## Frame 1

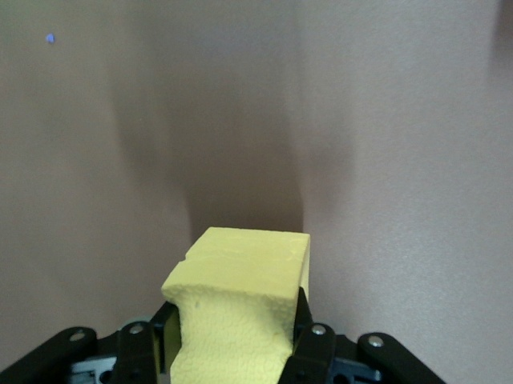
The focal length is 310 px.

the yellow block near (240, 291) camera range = 13 cm
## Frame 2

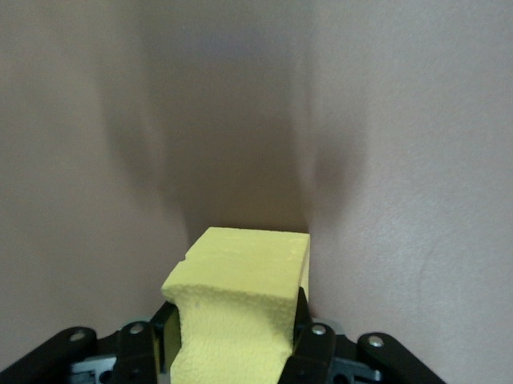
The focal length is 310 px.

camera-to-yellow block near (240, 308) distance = 13 cm
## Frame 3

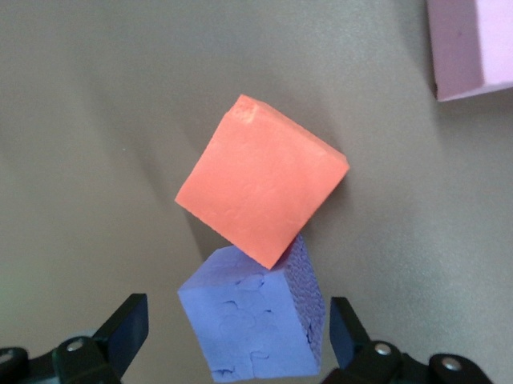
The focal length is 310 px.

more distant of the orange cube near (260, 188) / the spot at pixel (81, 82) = the spot at pixel (81, 82)
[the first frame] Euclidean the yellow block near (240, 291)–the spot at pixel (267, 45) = 13 cm
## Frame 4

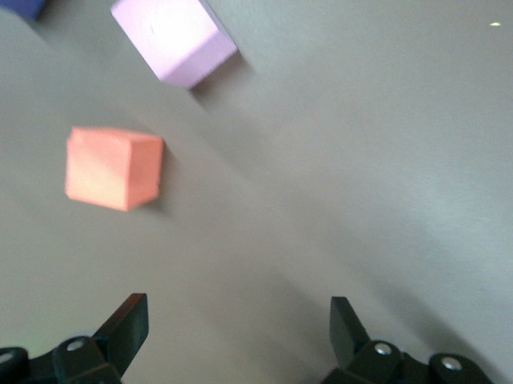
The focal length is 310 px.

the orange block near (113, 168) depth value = 27 cm
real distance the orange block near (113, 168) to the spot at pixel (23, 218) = 19 cm
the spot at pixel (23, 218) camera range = 36 cm
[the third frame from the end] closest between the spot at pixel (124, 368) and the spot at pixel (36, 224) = the spot at pixel (124, 368)
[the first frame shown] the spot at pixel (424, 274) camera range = 18 cm
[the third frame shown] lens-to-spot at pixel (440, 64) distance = 15 cm
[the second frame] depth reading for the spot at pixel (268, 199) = 18 cm
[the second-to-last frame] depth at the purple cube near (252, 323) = 16 cm
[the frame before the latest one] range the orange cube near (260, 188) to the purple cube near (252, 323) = 7 cm
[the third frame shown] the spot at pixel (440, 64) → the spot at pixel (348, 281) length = 14 cm
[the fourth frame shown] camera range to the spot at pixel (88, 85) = 31 cm
